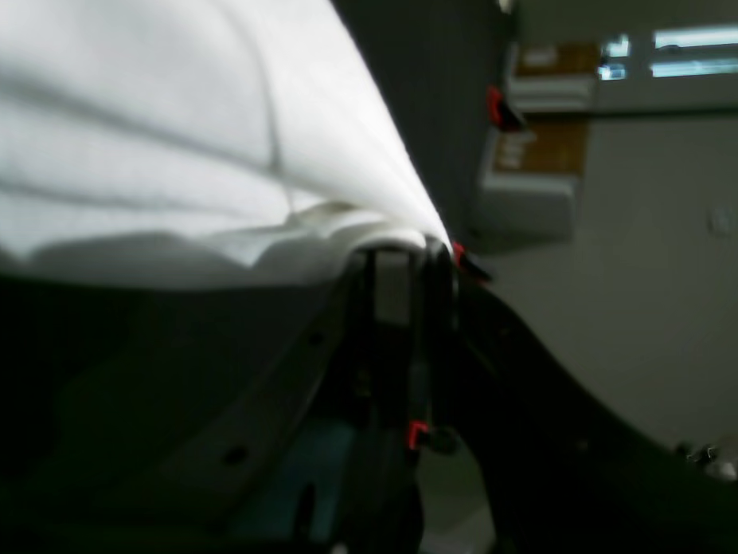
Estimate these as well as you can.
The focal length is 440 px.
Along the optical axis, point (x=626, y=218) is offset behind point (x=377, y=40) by 1.47 m.
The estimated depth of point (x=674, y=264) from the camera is 1.66 m.
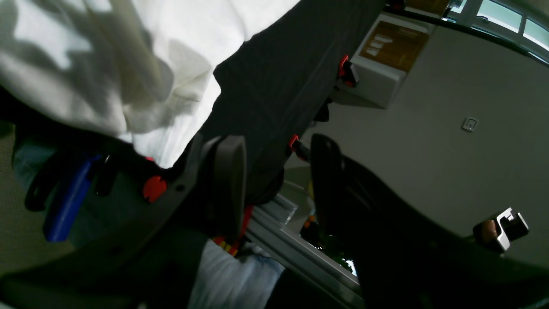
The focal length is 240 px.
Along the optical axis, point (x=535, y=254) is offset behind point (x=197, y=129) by 1.17 m.
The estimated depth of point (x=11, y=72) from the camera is 0.10 m.
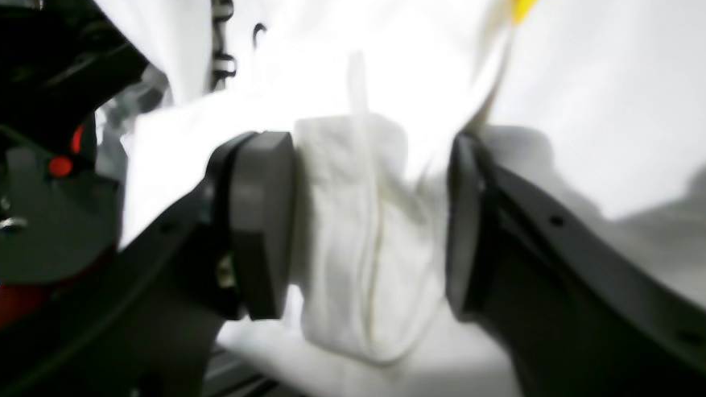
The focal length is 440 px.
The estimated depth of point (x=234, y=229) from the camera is 0.09 m.
